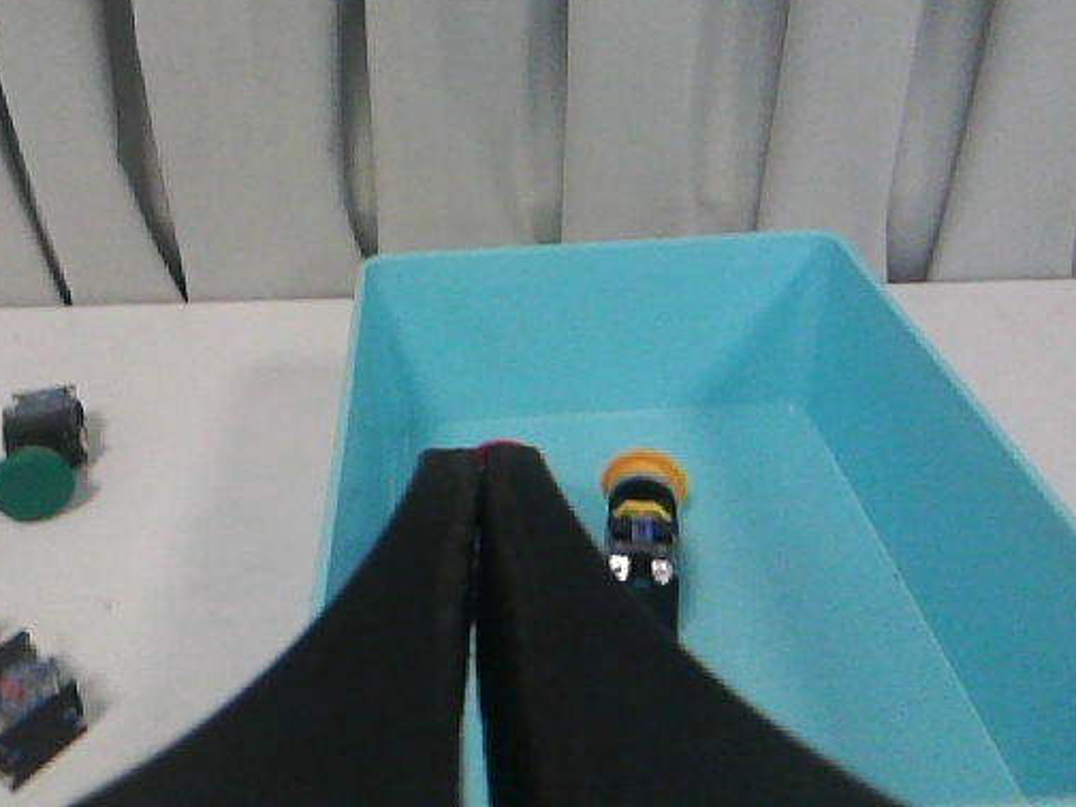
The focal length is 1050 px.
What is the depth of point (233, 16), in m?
0.585
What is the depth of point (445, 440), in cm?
55.7
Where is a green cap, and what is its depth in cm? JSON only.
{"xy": [35, 481], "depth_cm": 51.1}
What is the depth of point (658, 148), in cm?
63.0
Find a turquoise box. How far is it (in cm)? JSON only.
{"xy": [893, 588], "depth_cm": 44.6}
